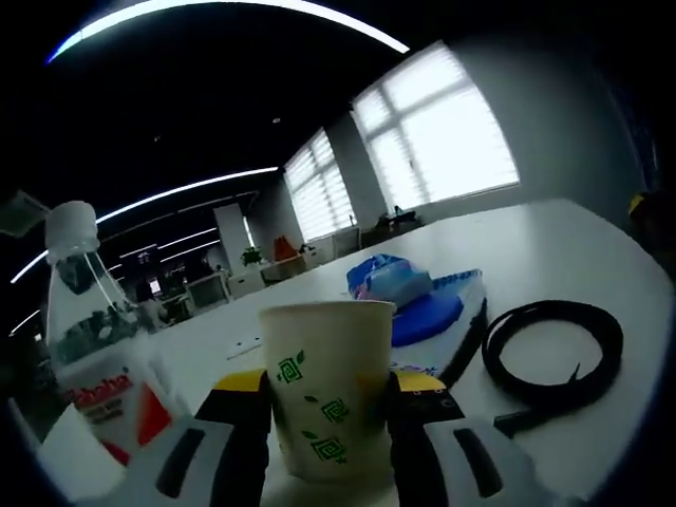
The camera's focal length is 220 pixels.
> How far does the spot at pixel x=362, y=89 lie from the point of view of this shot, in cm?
235.4 cm
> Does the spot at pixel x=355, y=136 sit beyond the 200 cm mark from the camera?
yes
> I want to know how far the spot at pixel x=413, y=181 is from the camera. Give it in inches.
93.8 in
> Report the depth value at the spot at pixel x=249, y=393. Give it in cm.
8.1 cm
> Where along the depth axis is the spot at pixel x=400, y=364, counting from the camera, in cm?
15.5 cm
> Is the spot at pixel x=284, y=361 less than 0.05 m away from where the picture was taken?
no
